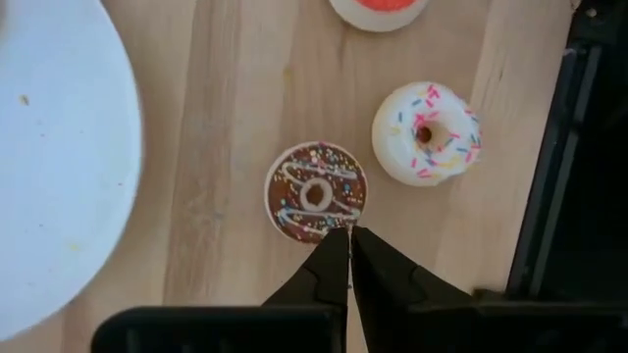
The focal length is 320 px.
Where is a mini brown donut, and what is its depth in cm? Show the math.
Pixel: (315, 190)
Edges: (268, 214), (359, 167)
Size in the image = sqrt((359 - 268)**2 + (214 - 167)**2) = 102 px
Real size ~ 4.8 cm
Depth = focal length * real size / size in the image = 320 * 4.8 / 102 = 15.1 cm
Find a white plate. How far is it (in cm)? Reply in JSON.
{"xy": [71, 114], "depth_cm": 14.3}
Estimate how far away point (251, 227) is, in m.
0.16
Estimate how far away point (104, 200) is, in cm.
13.7
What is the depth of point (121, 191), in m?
0.14
